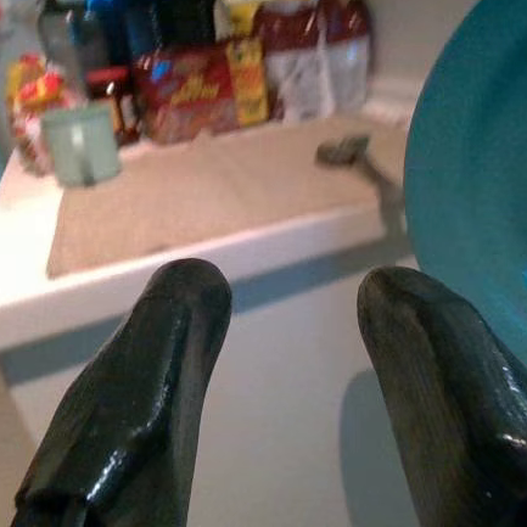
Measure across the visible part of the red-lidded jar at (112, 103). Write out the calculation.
Actual size ≈ 10.5 cm
Opposite edges: (106, 68), (120, 144)
Size in pixels = √((120 - 106)² + (144 - 68)²) = 77 px
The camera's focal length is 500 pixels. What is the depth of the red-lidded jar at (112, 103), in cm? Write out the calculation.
Depth = focal length · actual size / size in pixels = 500 · 10.5 / 77 = 68.2 cm
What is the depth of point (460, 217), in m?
0.26
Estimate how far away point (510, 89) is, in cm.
24.7
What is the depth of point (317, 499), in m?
0.52
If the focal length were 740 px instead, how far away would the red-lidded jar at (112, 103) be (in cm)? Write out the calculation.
Depth = focal length · actual size / size in pixels = 740 · 10.5 / 77 = 100.9 cm
